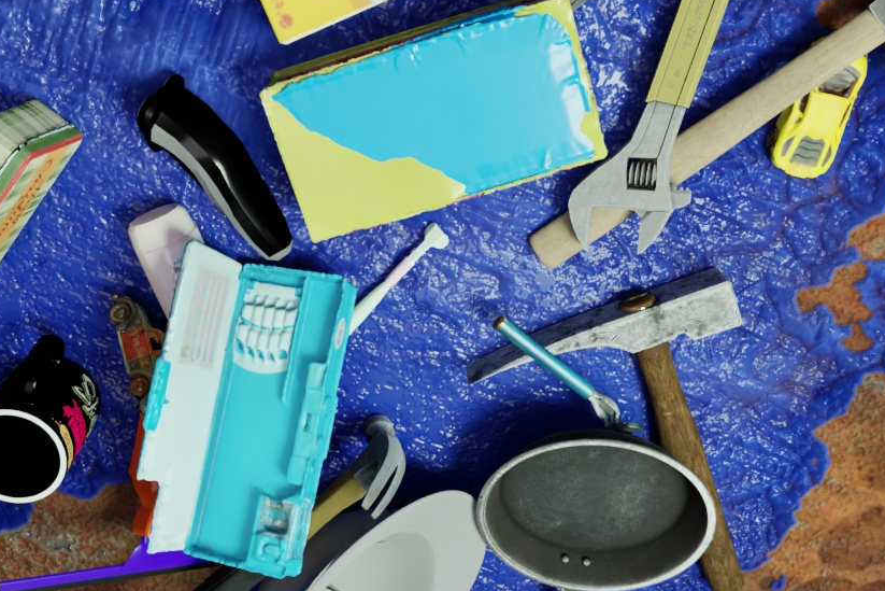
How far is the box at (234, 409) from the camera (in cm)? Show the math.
Edge pixels: (275, 266), (206, 560)
Actual span ≈ 21.9 cm
Span in the image = √((275 - 206)² + (560 - 266)²) = 302 px
Focal length ≈ 990 px
Depth = focal length · actual span / span in the image = 990 · 21.9 / 302 = 71.8 cm
